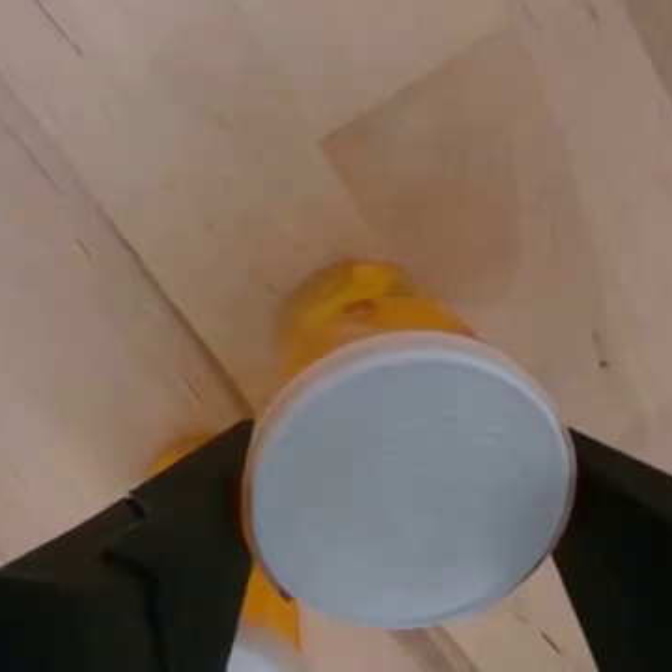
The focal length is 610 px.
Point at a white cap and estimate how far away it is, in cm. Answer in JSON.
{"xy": [409, 467], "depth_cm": 8.0}
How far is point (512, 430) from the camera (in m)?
0.080
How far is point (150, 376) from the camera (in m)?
0.144
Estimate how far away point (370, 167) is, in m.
0.132
